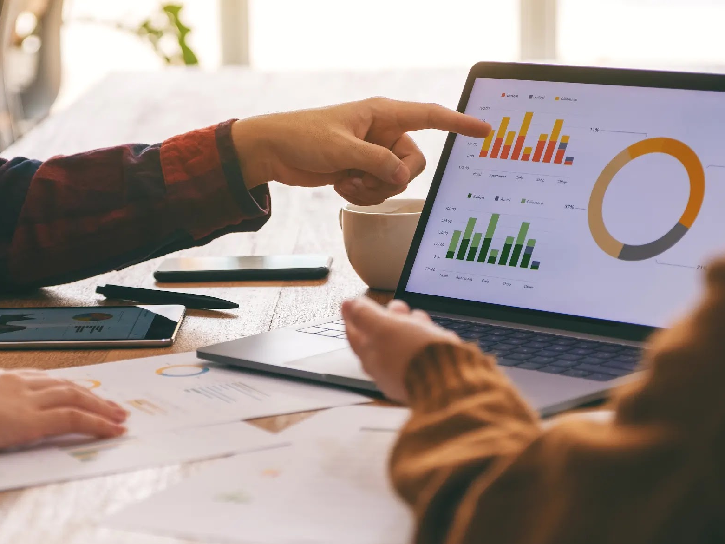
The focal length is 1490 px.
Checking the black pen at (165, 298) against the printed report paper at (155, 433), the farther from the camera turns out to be the black pen.
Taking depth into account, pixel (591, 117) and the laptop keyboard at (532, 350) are 0.183 m apart.
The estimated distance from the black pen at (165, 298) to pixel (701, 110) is 0.437 m.
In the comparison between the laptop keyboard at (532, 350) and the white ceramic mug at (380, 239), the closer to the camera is the laptop keyboard.
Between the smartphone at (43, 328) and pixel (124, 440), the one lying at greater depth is the smartphone at (43, 328).
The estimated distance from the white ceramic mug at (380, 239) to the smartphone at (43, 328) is 0.277 m.
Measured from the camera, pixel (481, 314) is 1.066 m away.
